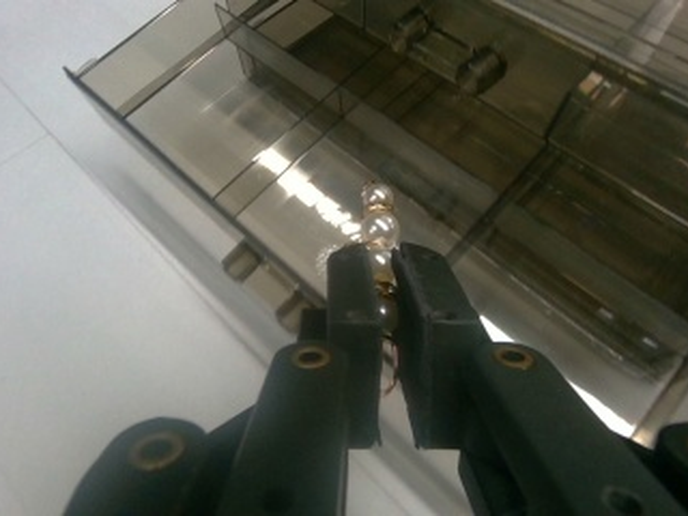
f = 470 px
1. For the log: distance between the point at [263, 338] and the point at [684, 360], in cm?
14.9 centimetres
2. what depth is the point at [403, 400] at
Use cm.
17.3 centimetres
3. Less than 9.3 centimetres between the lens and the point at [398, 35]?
No
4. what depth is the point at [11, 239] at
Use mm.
206 millimetres
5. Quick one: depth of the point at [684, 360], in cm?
15.7 centimetres
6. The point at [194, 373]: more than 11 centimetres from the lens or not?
Yes
